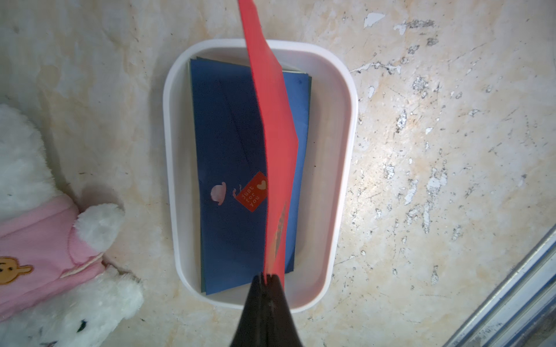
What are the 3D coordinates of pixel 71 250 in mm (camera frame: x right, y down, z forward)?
(-243, 89, 238)

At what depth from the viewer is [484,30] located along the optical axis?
0.19m

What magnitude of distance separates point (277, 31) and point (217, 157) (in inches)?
5.68

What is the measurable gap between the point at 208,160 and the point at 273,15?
160 mm

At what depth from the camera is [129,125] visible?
24.7 cm

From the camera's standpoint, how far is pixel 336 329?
0.965 feet

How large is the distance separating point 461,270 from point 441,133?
0.579 feet

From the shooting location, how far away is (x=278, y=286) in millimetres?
83

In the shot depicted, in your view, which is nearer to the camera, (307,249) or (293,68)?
(293,68)

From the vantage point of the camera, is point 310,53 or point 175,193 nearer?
point 310,53

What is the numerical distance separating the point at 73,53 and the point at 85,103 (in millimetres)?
54

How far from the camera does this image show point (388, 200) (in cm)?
24.1

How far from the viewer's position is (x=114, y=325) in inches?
10.71

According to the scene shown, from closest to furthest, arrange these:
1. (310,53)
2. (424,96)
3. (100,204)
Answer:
1. (310,53)
2. (424,96)
3. (100,204)

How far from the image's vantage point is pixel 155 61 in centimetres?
22.6

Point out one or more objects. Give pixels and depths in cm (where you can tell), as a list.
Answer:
- red paper envelope (274, 120)
- navy paper envelope (229, 135): 17.2 cm
- bin (168, 150)

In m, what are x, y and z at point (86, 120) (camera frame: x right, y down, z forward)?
(-0.236, -0.065, 0.250)

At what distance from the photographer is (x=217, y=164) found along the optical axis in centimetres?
17.7
